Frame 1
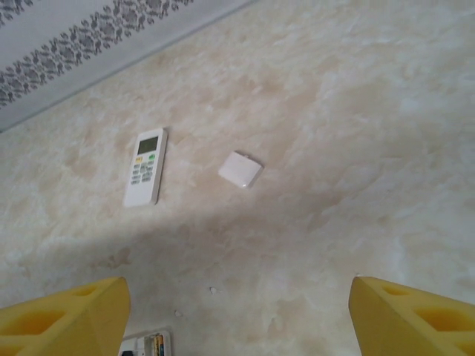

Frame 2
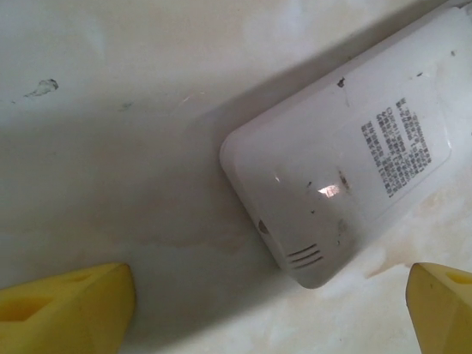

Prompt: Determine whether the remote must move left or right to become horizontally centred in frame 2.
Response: Left.

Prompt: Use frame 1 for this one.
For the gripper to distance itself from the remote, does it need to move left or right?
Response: Right.

